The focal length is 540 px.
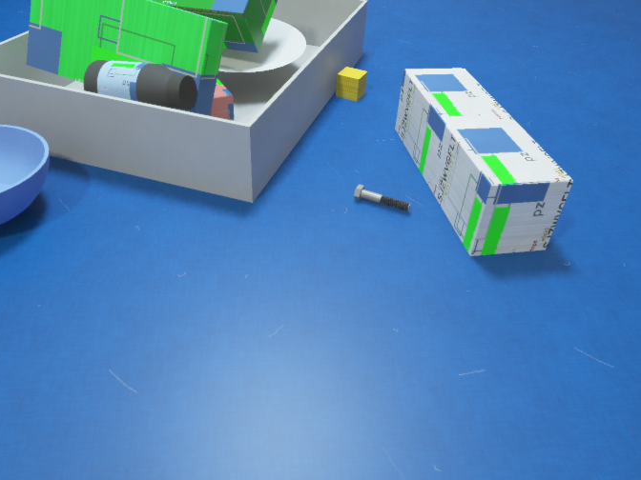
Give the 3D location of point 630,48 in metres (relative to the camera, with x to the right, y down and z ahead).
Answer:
(0.506, -0.313, 0.871)

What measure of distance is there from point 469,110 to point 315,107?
186 mm

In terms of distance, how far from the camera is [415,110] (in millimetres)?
539

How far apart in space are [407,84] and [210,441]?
1.318 ft

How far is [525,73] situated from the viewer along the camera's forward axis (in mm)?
759

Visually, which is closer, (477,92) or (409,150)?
(477,92)

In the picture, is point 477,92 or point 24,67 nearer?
point 477,92

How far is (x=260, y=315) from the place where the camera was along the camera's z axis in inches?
14.93

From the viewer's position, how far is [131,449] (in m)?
0.298

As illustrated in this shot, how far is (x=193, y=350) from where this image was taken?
0.353 meters

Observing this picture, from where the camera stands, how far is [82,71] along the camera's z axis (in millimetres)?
536

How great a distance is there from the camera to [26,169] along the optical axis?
0.477 metres

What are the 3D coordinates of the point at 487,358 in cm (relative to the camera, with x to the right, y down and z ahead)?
(11.2, 7.9, 35.9)

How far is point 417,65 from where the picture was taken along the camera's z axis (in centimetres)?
76.3

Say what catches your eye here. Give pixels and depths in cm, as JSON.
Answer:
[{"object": "bolt", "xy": [380, 198], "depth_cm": 48.4}, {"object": "box", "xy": [480, 163], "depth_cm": 41.9}]

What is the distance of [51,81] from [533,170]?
1.737 feet

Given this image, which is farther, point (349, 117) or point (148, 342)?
point (349, 117)

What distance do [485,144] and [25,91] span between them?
407 mm
